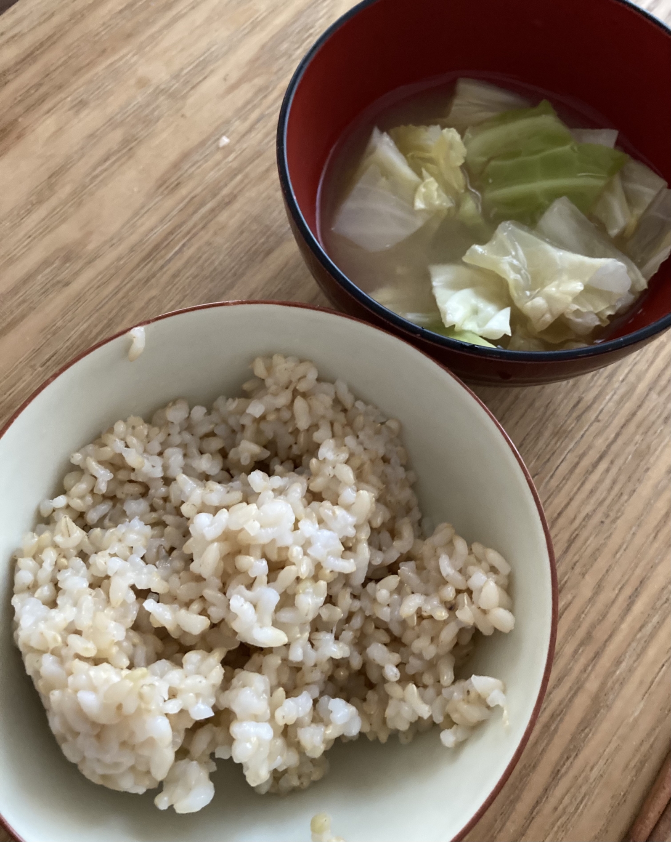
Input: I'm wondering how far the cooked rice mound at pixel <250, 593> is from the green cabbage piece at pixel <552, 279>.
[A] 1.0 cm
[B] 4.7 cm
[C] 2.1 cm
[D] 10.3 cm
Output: [D] 10.3 cm
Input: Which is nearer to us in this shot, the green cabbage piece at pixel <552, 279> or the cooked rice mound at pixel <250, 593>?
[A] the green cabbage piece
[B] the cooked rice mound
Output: [B] the cooked rice mound
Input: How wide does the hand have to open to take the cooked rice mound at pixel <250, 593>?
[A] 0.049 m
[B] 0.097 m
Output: [B] 0.097 m
